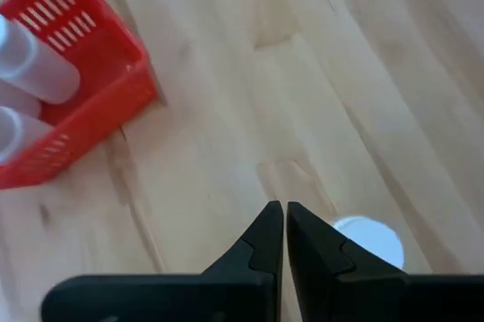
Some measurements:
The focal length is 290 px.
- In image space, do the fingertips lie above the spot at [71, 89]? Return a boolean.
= false
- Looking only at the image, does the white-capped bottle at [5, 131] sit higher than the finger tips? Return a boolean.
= true
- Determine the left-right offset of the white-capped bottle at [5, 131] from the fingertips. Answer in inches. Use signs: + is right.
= -6.9
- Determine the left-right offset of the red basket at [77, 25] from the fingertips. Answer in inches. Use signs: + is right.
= -6.5
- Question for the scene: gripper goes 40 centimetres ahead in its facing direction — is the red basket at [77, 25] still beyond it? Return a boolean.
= false
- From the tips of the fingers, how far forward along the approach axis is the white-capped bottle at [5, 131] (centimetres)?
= 8.5
